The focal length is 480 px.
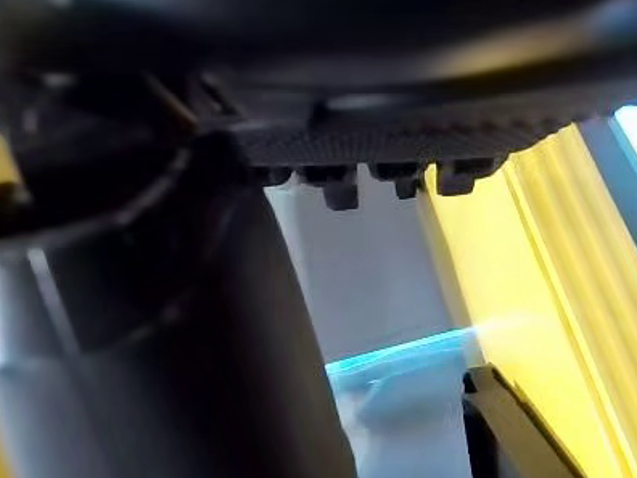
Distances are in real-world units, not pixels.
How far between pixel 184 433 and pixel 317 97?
3.9 centimetres

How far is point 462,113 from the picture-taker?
0.207ft

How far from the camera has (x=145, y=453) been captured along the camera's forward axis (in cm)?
4.3

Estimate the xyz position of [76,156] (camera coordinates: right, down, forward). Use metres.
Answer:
(-0.025, -0.008, 0.051)

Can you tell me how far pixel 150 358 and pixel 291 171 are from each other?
68 mm

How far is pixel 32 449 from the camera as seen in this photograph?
0.04 m

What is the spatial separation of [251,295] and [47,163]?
24mm

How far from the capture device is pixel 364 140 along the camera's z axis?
0.223ft

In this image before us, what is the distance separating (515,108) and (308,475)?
5.2 cm

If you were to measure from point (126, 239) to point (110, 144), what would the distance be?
16mm

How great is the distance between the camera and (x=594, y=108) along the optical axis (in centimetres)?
6.4

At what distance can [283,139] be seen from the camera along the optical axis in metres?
0.06

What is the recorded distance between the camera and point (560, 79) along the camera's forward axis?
0.190 feet

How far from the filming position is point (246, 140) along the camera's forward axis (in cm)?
6.2

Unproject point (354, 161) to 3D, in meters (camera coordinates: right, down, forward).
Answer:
(0.006, -0.012, 0.077)

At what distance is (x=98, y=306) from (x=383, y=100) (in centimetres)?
3.9

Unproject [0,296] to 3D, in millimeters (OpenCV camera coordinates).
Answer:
(-26, 5, 39)

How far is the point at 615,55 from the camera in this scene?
0.06 meters
